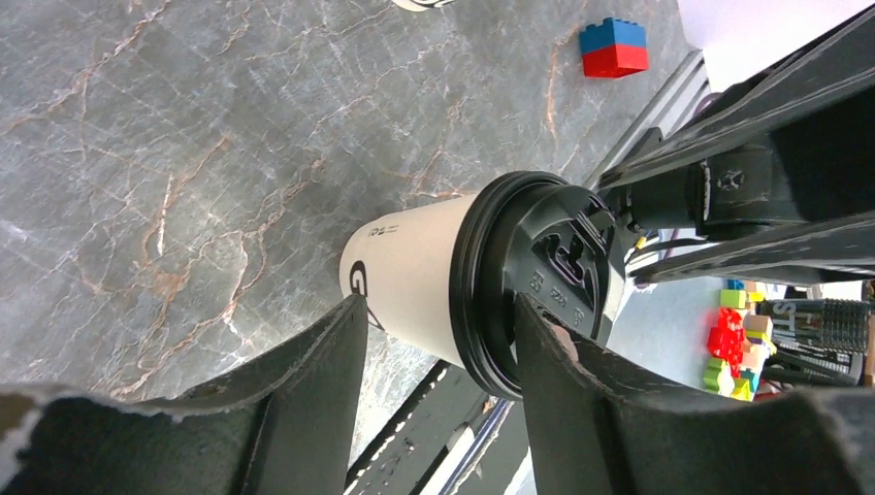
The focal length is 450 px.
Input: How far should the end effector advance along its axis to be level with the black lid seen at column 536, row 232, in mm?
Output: 20 millimeters
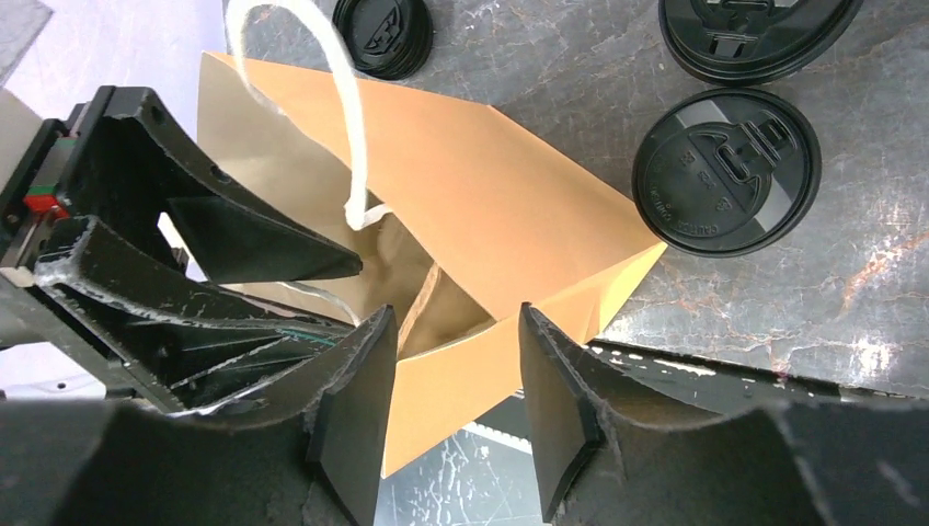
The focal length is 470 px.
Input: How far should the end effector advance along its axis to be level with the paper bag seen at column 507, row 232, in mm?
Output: 68 millimeters
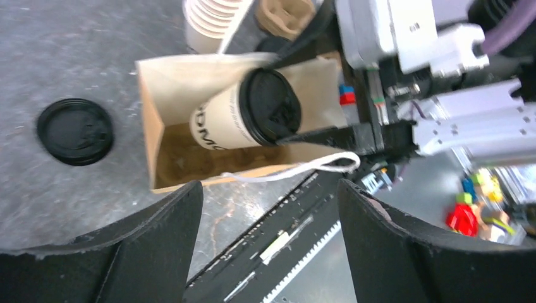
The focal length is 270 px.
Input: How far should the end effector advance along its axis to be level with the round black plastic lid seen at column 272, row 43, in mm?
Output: 353 millimeters
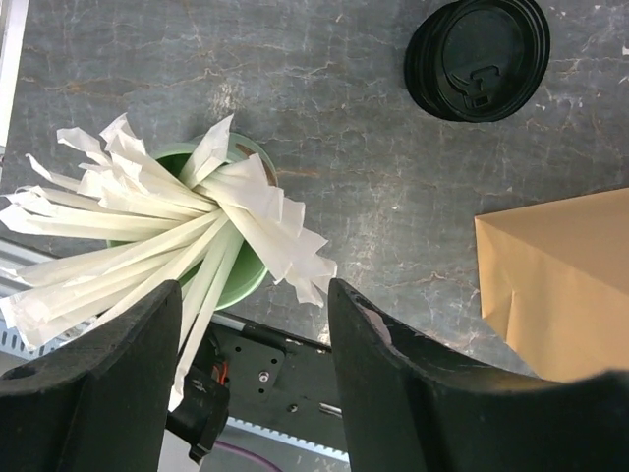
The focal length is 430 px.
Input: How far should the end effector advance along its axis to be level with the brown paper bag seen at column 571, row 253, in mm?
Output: 90 millimeters
